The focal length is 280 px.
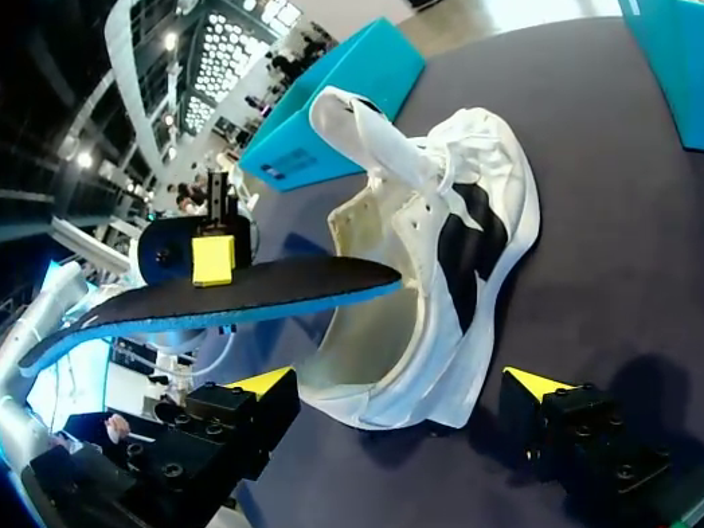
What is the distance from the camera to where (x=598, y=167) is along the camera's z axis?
0.159 metres

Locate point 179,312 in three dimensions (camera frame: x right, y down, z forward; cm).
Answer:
(-7.2, 1.9, 10.0)

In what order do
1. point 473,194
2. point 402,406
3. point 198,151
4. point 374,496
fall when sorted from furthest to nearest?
point 198,151
point 374,496
point 473,194
point 402,406

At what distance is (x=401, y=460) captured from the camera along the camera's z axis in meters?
0.197

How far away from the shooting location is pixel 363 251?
0.611ft

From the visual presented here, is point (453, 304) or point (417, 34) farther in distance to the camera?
point (417, 34)

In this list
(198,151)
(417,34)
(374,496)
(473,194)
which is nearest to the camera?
(473,194)

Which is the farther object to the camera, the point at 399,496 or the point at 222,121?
the point at 222,121

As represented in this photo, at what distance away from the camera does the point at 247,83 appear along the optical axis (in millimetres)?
5627

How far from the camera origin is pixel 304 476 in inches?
10.66

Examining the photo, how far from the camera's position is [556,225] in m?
0.177

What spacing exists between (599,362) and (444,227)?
13.6 cm

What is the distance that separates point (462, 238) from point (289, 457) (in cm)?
34.0

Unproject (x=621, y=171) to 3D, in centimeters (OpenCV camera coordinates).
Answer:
(21.2, -8.0, 14.1)

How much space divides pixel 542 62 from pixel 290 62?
715.0 cm

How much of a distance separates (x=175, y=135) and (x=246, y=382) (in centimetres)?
783.4

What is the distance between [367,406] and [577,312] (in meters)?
0.150

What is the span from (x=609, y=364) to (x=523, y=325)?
0.072 m

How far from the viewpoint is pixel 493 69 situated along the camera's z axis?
308 millimetres

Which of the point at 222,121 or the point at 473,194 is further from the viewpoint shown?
the point at 222,121

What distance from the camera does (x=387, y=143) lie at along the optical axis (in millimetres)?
124

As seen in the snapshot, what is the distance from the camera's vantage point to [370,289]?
119 mm

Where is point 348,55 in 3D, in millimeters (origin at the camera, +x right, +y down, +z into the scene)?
(-21, -326, 358)
